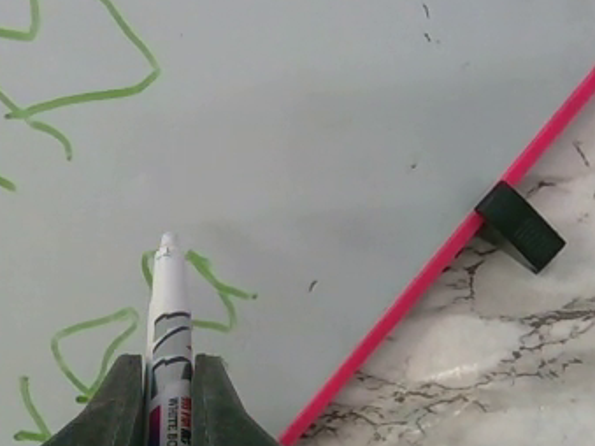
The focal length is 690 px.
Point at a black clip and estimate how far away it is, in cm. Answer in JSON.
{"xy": [516, 227], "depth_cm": 22.7}
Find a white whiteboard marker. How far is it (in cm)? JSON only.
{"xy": [169, 334], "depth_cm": 14.2}
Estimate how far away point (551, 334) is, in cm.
24.0
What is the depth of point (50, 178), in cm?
21.3
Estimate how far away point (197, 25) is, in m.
0.207
